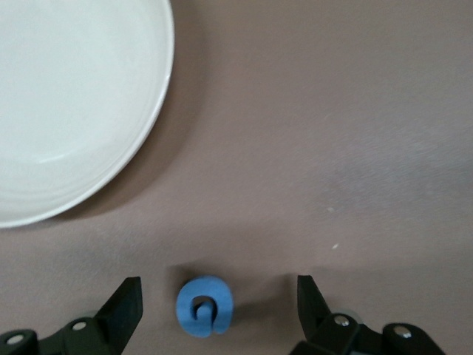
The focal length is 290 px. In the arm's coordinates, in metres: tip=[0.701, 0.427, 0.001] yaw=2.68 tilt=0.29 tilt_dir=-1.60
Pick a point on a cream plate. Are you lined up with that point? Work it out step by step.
Cream plate: at (86, 64)
Spot straight below the gripper: (219, 282)
Error right in the image: about -0.084 m
Error up in the image: about 0.137 m
Image right, in the arm's axes = (cos(yaw), sin(yaw)) = (cos(2.68), sin(2.68)) = (-0.895, 0.445)
Image up, in the arm's axes = (-sin(yaw), cos(yaw)) = (-0.445, -0.895)
Move = error right * image right + error up * image up = -0.084 * (-0.895, 0.445) + 0.137 * (-0.445, -0.895) = (0.014, -0.160) m
New position = tip + move = (0.701, 0.427) + (0.014, -0.160) = (0.715, 0.267) m
Distance to move = sqrt(0.014^2 + (-0.160)^2) = 0.161 m
Lined up (within 0.02 m)? 0.161 >= 0.02, so no
